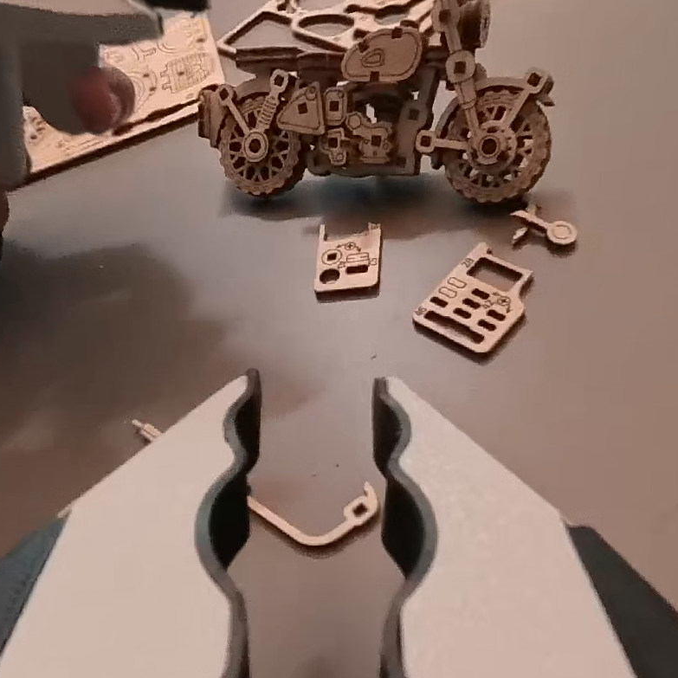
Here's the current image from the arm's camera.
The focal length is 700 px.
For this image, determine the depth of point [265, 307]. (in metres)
0.242 m
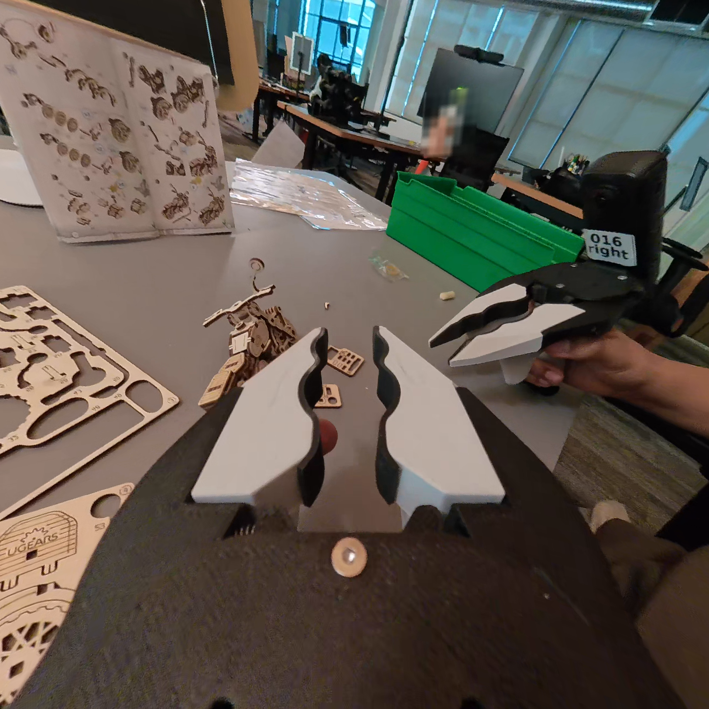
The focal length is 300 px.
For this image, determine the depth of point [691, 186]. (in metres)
1.991 m
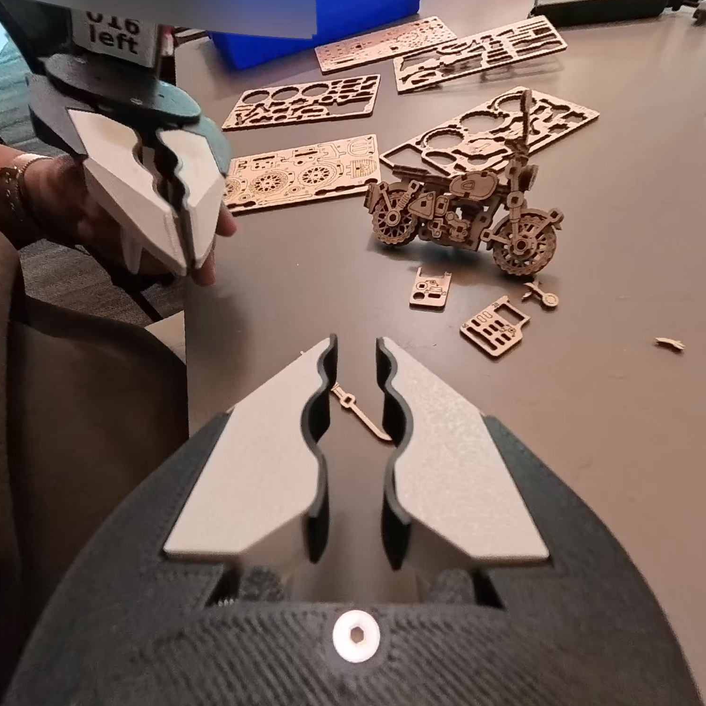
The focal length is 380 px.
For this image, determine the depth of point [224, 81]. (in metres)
0.520 m
